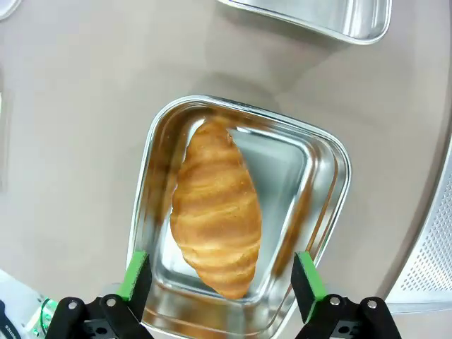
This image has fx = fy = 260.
Would the bread go between two walls 20 cm apart? (Y/N) Answer: Y.
Find the distance between the bread and the camera. A rough figure will do. Answer: 17 cm.
How far apart, point to point, are the shiny steel airtight container at pixel (320,176) and the bread at pixel (215,212)? A rough figure will do. Answer: 8 cm.
